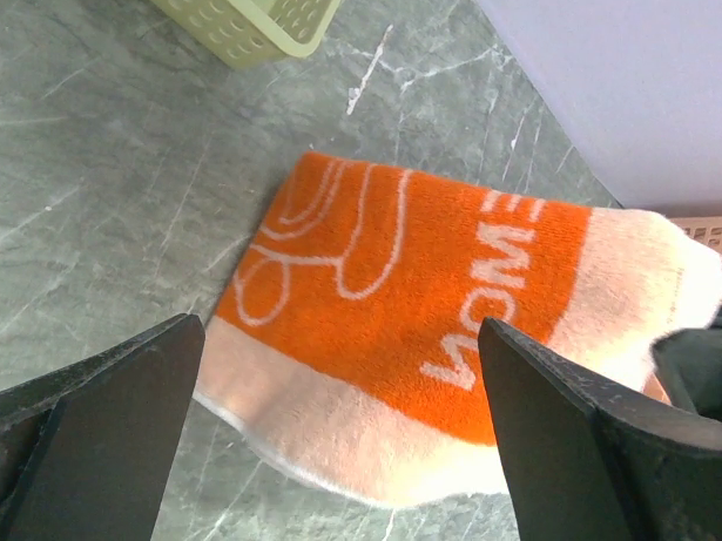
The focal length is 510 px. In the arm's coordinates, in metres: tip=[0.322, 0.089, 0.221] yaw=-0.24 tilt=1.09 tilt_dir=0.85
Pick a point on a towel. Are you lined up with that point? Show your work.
Towel: pixel (413, 293)
Going straight down, the gripper lands at: (119, 294)
Offset right in the picture: about 0.098 m
Offset up in the picture: about 0.004 m
Picture right, in the arm's axes = (cos(yaw), sin(yaw)) = (cos(-0.24), sin(-0.24)) = (0.971, -0.238)
Picture up, in the arm's axes = (-sin(yaw), cos(yaw)) = (0.238, 0.971)
Move = offset right * picture right + offset up * picture up = 0.098 * (0.971, -0.238) + 0.004 * (0.238, 0.971) = (0.096, -0.019) m
Goal = tip + move = (0.322, 0.089) + (0.096, -0.019) = (0.418, 0.070) m
Length of the move = sqrt(0.096^2 + (-0.019)^2) = 0.098 m
Lined up (within 0.02 m)? 0.098 >= 0.02, so no
